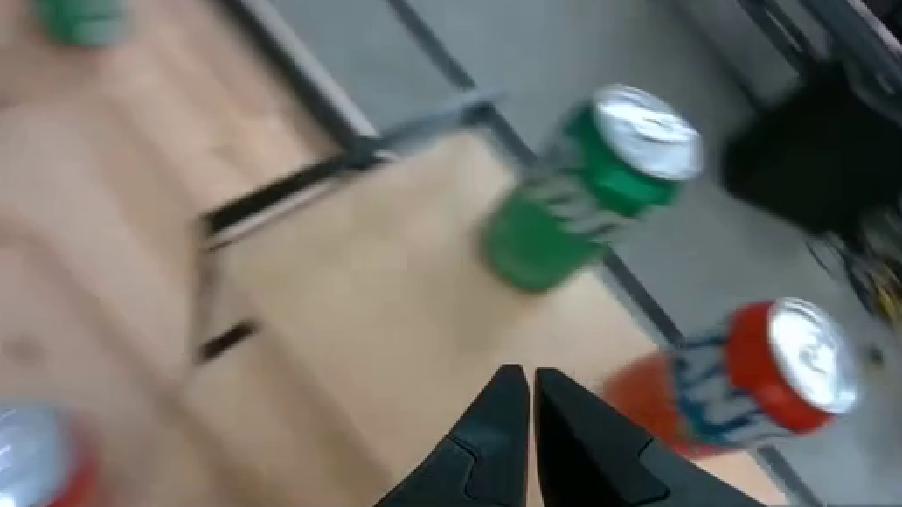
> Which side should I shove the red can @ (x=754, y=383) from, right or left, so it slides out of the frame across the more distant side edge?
right
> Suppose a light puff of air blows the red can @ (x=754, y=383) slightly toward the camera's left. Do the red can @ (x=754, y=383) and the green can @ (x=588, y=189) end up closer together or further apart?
closer together
